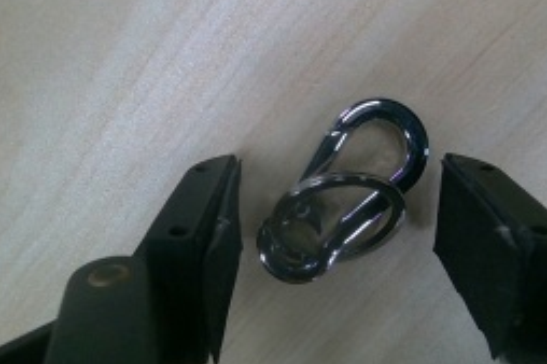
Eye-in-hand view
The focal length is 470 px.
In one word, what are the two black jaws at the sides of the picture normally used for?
Gripping
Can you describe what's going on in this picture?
A shiny metal clip with a ring looped around it lies on a pale, wood-grained surface. Two black gripper jaws sit on either side of it, open and not touching it.
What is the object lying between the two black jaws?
A shiny metal clip with a ring
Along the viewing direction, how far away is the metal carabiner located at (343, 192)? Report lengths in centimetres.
9.7
